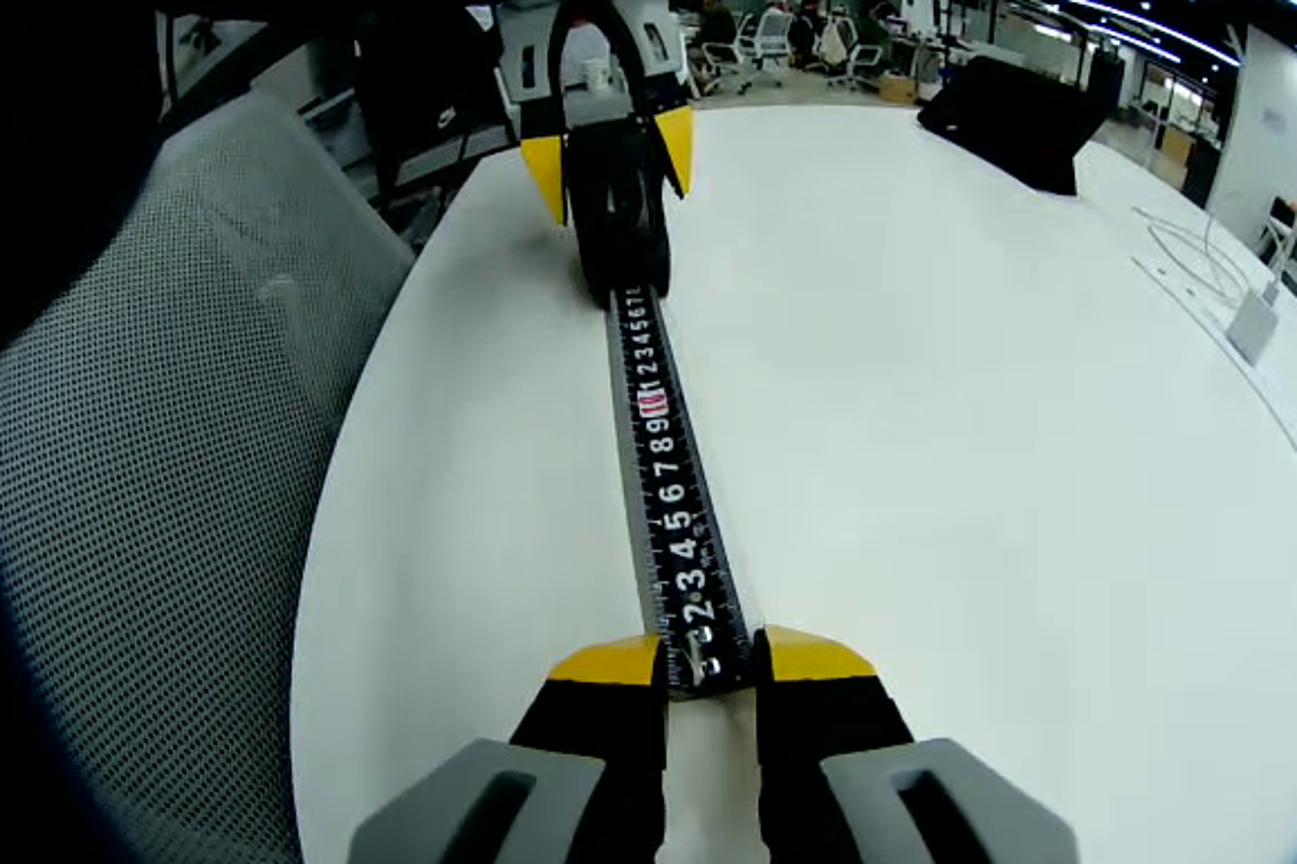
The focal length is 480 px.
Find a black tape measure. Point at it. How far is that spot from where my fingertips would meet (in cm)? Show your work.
Where the fingertips would meet: at (714, 629), depth: about 12.5 cm
Black tape measure: at (696, 618), depth: about 12.1 cm
Forward = object depth - fingertip depth = 12.1 - 12.5 = -0.4 cm
Right of the fingertips: about -0.5 cm
Down from the fingertips: about -0.6 cm
Distance = sqrt(forward^2 + right^2 + down^2) = sqrt((-0.4)^2 + (-0.5)^2 + (-0.6)^2) = 0.9 cm
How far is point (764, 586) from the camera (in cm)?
13.6
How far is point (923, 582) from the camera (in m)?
0.13
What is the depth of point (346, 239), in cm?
25.5
